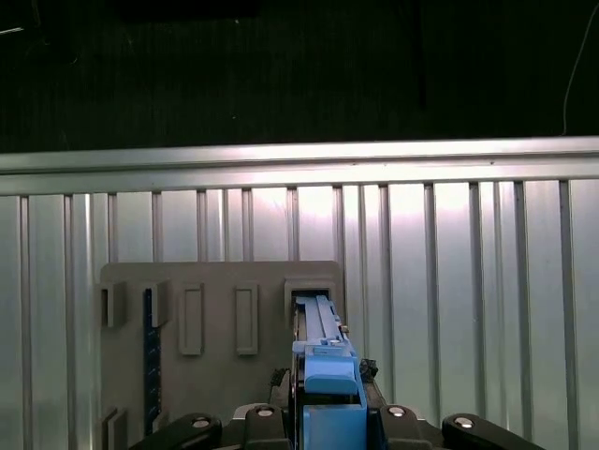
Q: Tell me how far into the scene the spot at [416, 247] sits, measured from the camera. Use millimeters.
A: 322
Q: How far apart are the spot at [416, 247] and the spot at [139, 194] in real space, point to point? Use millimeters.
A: 246
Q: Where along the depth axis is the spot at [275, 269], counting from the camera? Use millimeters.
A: 312
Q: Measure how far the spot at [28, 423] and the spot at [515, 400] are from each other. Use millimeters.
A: 424
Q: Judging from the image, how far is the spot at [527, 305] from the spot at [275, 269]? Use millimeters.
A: 221
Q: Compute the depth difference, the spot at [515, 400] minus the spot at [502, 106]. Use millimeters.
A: -813
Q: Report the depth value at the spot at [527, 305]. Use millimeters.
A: 320
